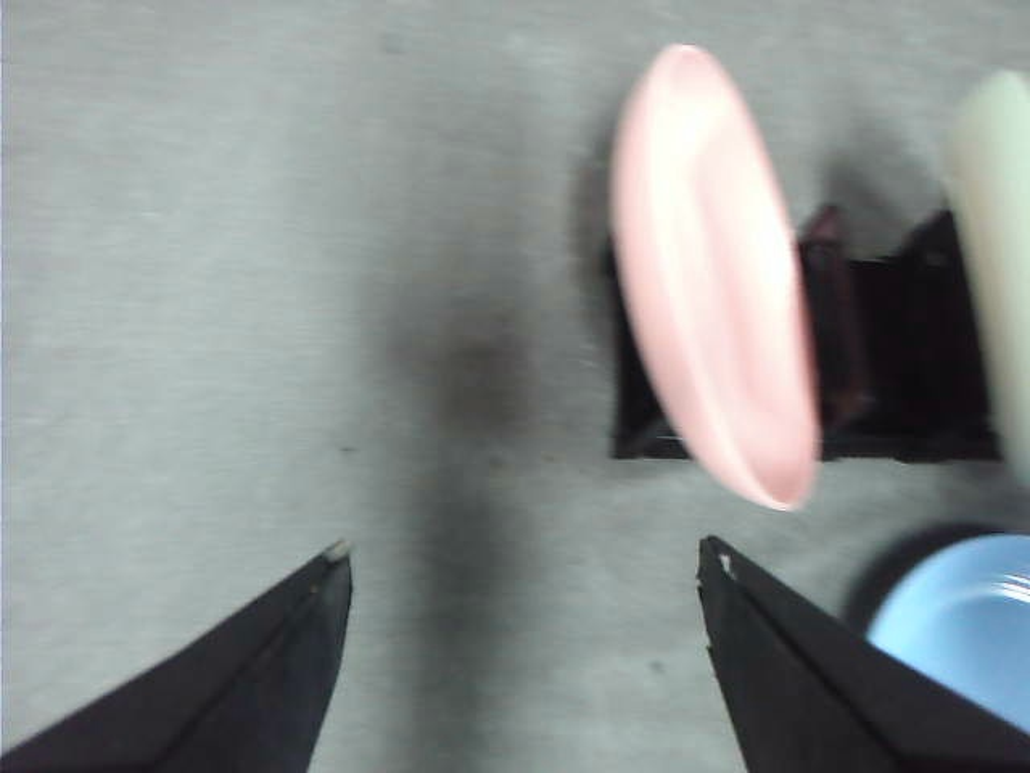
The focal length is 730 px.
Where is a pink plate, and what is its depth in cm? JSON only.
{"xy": [710, 274], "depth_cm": 37.0}
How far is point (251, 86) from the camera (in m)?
0.425
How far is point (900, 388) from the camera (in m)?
0.393
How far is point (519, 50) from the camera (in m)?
0.462
